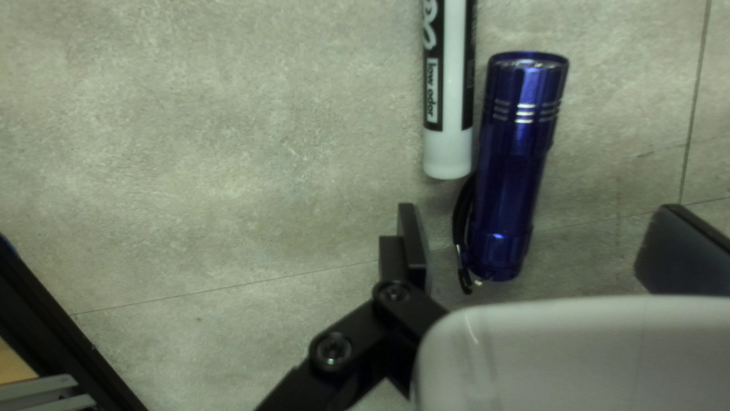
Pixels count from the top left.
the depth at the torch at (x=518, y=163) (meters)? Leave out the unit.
0.140
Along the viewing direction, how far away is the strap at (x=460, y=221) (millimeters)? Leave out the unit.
176
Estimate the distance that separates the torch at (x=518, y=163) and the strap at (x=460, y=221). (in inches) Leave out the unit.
1.7
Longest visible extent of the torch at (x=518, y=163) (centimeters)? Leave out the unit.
8.9
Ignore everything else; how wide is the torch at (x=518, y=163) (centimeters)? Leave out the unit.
2.3
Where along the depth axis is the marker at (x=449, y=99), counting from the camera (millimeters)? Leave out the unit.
137
